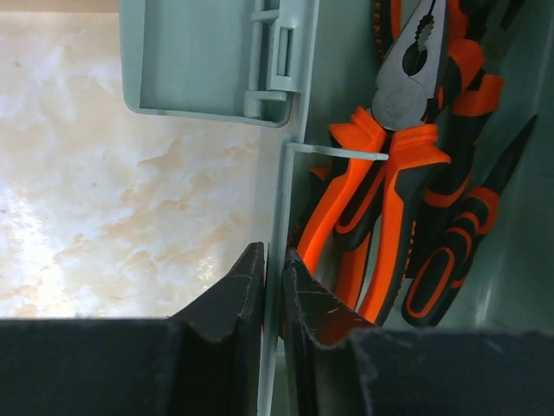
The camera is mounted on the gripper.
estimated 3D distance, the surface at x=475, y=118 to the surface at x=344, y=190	8cm
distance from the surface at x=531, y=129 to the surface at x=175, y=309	23cm
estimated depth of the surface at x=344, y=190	15cm
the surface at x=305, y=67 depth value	12cm
